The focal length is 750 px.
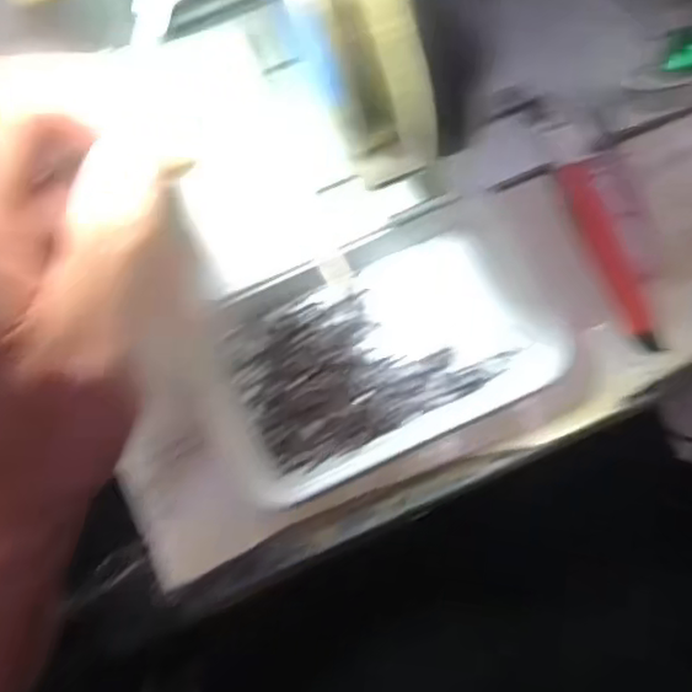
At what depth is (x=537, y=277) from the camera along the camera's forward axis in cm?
37.8

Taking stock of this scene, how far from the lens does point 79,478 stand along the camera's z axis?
24.2 cm

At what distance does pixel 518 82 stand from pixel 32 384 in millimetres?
278

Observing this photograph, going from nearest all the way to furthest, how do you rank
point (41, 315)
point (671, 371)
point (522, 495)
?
point (41, 315), point (671, 371), point (522, 495)

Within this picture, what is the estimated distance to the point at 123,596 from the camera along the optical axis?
0.38 metres

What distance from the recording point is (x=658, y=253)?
377 millimetres

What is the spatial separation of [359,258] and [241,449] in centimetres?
11.3

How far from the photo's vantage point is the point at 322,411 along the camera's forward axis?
381 millimetres

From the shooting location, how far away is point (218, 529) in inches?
15.14

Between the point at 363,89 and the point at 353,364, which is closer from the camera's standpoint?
the point at 363,89

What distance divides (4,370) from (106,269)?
3.9 centimetres

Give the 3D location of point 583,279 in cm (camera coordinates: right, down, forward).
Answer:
(12.2, -3.4, 37.5)

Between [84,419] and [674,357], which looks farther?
[674,357]

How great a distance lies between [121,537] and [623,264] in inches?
11.56

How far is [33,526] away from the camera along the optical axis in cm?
24.5

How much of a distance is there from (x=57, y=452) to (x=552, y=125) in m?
0.28

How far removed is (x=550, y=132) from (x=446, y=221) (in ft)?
0.23

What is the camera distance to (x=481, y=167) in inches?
14.50

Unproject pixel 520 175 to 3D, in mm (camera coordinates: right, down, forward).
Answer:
(88, -86, 369)

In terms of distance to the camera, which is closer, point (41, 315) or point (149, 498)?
point (41, 315)

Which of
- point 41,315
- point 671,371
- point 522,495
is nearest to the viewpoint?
point 41,315

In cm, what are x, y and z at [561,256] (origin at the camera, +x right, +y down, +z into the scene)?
(11.1, -4.6, 37.6)

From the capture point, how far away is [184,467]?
1.273ft
